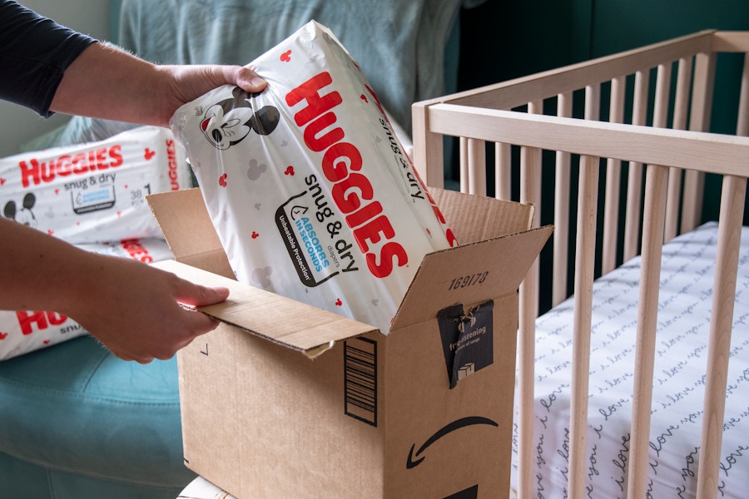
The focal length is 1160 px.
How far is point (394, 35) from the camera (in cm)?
229.0
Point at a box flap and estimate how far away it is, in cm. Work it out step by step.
Location: (272, 313)
Edge pixels: (152, 264), (375, 330)
Apparent span = sqrt((375 - 152)^2 + (330 - 264)^2) = 233 px
True span: about 24.6 cm
Distance = focal length * true span / apparent span = 1160 * 24.6 / 233 = 122.5 cm
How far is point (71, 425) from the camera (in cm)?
201.5
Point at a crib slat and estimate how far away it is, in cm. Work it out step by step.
Location: (562, 210)
Edge pixels: (558, 303), (565, 94)
Apparent span = sqrt((565 - 558)^2 + (303 - 94)^2) = 209 px
True span: about 33.9 cm
Distance = focal length * true span / apparent span = 1160 * 33.9 / 209 = 188.2 cm
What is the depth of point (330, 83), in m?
1.403
